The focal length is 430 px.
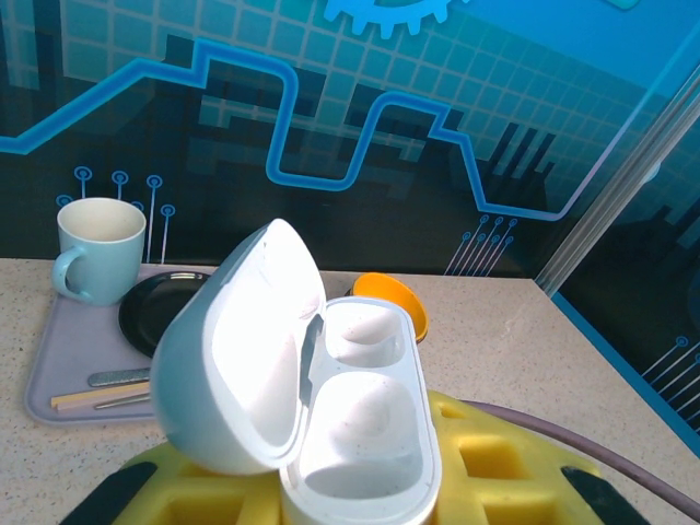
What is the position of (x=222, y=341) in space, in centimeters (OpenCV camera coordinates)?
(-1.6, 1.0, 5.5)

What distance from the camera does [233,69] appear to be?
0.46m

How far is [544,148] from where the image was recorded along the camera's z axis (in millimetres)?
699

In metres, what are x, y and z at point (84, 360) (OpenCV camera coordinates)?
(-0.270, 0.100, 0.429)

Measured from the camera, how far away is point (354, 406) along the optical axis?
0.228ft

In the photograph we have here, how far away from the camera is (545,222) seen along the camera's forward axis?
826 mm

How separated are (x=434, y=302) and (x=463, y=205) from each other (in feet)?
0.56

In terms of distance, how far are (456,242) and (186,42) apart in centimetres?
53.2

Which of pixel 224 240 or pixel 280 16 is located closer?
pixel 280 16

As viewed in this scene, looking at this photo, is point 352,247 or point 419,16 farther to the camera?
point 352,247

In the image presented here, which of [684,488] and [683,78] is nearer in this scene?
[684,488]

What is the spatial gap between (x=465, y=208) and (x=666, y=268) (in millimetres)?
378

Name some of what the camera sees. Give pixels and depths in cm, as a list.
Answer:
- grey tray [66,365]: 41.7 cm
- white charging case [365,421]: 6.8 cm

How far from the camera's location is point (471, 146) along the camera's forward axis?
64.5 cm

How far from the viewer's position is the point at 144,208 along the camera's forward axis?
1.730 ft

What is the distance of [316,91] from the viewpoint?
1.673 feet

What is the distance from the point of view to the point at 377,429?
6.6cm

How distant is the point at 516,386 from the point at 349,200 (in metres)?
0.37
